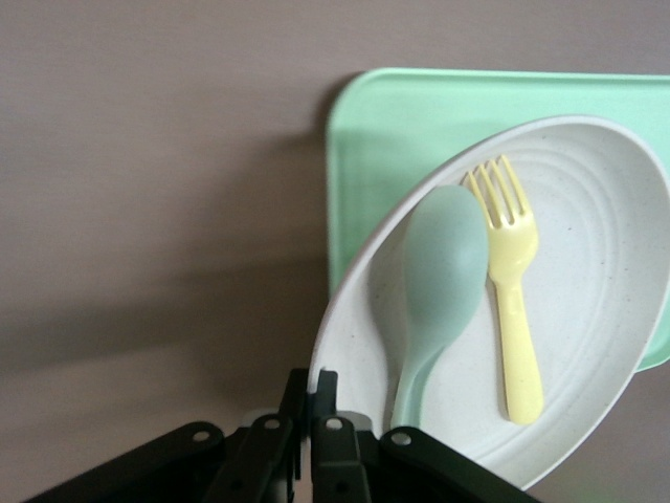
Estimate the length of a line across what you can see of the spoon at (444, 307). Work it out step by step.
Actual size ≈ 2.5 cm
Opposite edges: (407, 305), (475, 310)
Apparent size = √((475 − 407)² + (310 − 305)²) = 68 px
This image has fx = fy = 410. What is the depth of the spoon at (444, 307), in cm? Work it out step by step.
Depth = focal length × actual size ÷ apparent size = 410 × 2.5 ÷ 68 = 15.1 cm
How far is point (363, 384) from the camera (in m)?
0.164
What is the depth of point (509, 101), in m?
0.254
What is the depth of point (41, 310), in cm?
19.7
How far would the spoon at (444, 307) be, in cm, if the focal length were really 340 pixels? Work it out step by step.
Depth = focal length × actual size ÷ apparent size = 340 × 2.5 ÷ 68 = 12.5 cm
